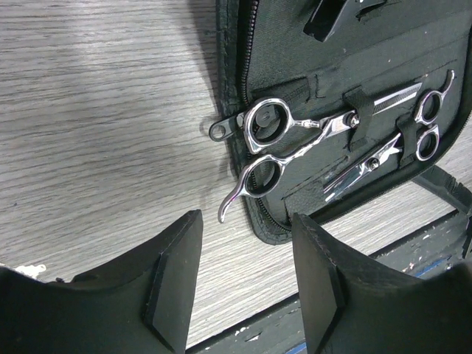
The zip case at pixel (346, 62) is located 0.107 m from the end effector's fingertips.
